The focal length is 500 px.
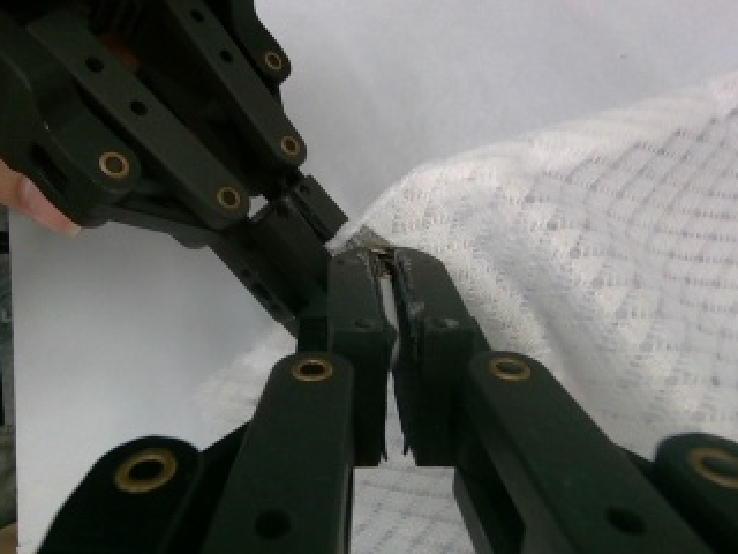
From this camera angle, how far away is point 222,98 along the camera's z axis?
118 mm

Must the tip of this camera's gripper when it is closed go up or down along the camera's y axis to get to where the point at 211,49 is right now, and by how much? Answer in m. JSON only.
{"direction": "up", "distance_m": 0.059}

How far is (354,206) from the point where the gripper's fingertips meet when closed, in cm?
7.4

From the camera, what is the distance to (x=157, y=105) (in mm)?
100

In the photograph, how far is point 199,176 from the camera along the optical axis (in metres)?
0.102

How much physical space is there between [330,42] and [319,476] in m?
0.216

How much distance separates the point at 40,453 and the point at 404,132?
0.176 metres

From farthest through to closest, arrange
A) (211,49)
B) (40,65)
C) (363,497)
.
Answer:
1. (363,497)
2. (211,49)
3. (40,65)

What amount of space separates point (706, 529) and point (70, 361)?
203 mm

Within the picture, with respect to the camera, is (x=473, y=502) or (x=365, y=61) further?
(x=365, y=61)

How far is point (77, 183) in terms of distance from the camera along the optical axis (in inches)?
3.53

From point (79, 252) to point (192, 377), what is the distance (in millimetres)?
91

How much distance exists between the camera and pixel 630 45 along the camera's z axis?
0.572ft

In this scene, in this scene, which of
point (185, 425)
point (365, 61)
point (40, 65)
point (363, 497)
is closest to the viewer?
point (40, 65)

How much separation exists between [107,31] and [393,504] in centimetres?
13.6

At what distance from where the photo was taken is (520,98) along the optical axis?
7.00 inches

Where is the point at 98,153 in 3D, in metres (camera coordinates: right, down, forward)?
(-0.050, -0.023, 0.090)

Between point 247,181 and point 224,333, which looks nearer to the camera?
point 247,181

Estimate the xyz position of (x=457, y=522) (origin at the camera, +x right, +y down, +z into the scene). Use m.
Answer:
(0.022, 0.062, 0.127)

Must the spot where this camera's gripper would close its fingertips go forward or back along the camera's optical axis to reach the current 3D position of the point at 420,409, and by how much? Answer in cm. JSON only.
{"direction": "back", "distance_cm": 3.7}

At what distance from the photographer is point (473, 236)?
10.4 cm

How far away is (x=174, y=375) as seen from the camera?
0.561ft

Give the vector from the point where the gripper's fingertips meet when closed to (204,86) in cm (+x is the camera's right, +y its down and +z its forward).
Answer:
(-4.5, -5.2, 0.7)

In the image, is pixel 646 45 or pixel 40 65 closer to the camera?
pixel 40 65

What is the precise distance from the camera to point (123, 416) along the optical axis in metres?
0.170

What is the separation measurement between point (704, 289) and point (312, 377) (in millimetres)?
113

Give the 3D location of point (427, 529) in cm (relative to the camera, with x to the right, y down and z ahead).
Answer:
(1.5, 6.5, 12.9)
